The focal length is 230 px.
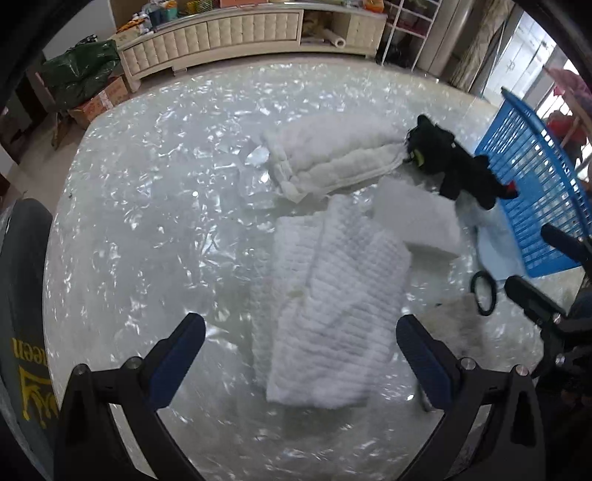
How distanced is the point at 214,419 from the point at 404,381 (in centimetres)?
15.4

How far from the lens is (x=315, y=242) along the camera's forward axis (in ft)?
0.450

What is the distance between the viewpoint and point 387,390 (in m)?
0.145

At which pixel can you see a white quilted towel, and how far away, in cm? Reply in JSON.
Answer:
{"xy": [335, 303], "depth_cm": 12.1}

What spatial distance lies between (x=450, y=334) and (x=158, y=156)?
34.1cm

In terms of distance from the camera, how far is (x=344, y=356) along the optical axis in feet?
0.382

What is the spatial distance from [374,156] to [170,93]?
315mm

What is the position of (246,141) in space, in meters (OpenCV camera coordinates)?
(-0.055, -0.113, 0.217)

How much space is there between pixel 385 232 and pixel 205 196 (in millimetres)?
155

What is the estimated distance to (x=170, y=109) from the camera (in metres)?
0.235

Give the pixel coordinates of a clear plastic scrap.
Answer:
(255, 177)

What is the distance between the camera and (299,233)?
0.143 metres

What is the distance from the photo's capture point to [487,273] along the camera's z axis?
0.178m

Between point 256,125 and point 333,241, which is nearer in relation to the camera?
point 333,241

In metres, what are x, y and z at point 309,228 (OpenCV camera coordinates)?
(0.007, -0.012, 0.144)

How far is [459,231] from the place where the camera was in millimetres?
175

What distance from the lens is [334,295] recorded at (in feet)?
0.400

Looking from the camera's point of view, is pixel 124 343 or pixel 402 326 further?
pixel 124 343

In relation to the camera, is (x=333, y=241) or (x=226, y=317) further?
(x=226, y=317)
